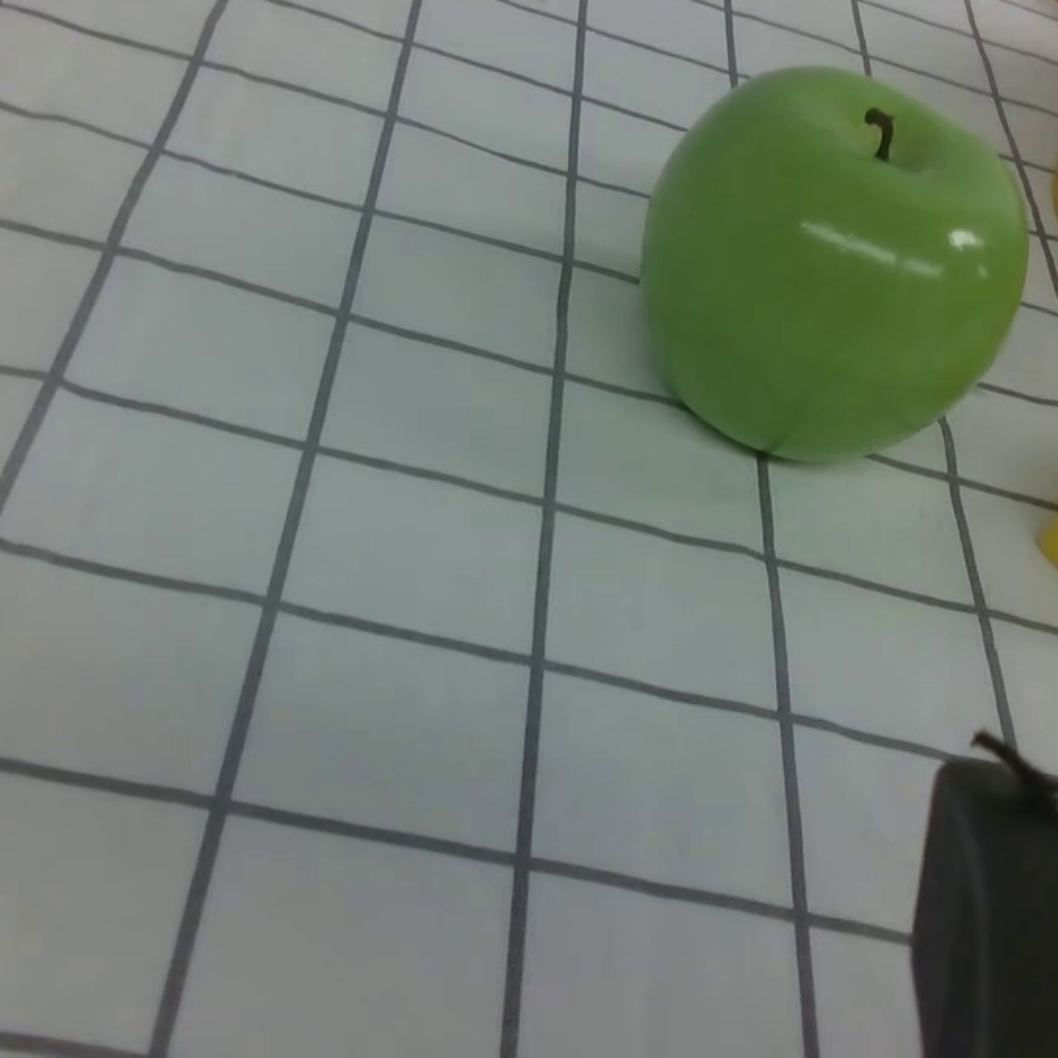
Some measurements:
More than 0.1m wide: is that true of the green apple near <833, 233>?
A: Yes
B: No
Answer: B
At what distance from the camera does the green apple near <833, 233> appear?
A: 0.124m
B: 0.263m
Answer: B
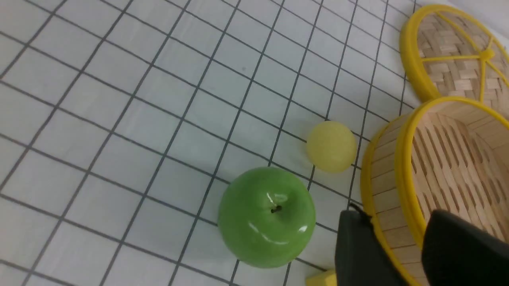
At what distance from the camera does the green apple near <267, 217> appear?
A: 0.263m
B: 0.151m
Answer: A
